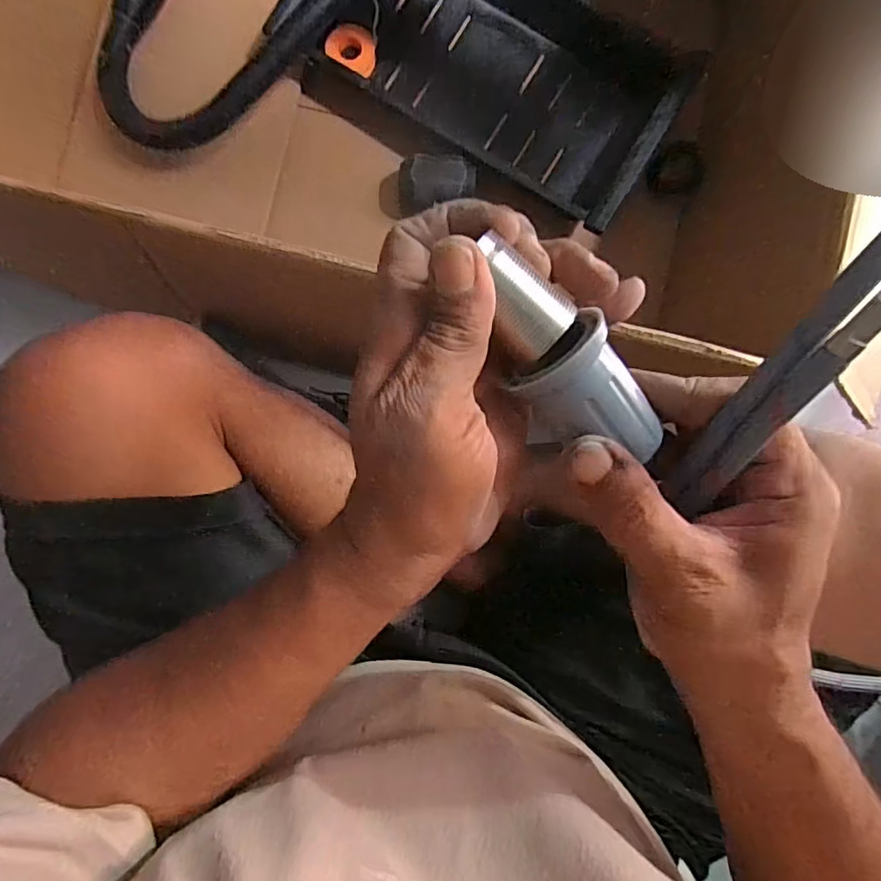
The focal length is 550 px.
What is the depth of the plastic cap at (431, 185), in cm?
56.9
